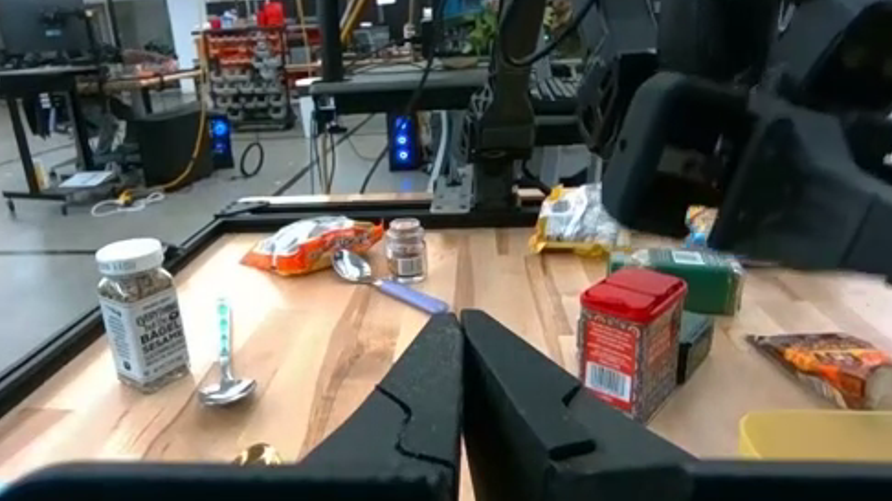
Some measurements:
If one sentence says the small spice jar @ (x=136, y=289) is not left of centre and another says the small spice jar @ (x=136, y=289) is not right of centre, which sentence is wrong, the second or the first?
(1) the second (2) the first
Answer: 2
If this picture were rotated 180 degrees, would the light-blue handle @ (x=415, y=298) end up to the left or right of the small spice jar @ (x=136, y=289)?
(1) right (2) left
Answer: 2
